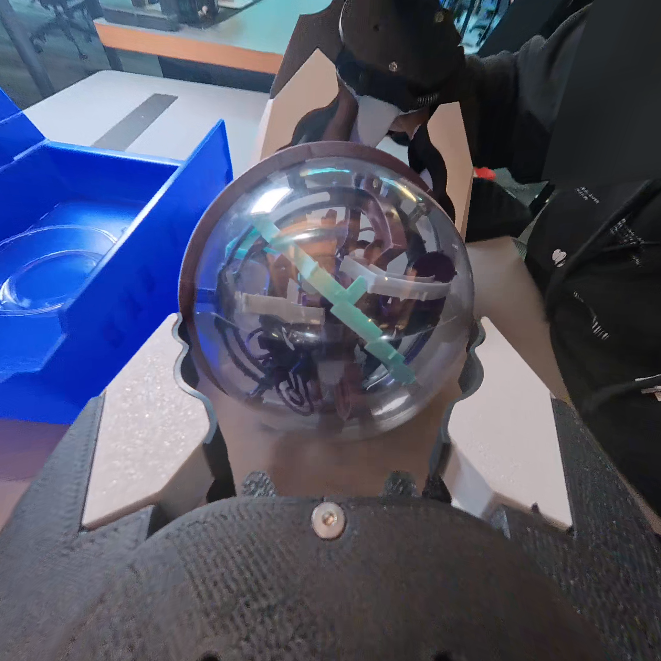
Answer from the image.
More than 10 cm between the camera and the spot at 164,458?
No.
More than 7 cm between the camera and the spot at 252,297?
Yes.
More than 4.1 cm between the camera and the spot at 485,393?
Yes.
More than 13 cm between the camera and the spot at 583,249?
Yes.
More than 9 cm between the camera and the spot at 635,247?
Yes.
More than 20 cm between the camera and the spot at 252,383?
No.
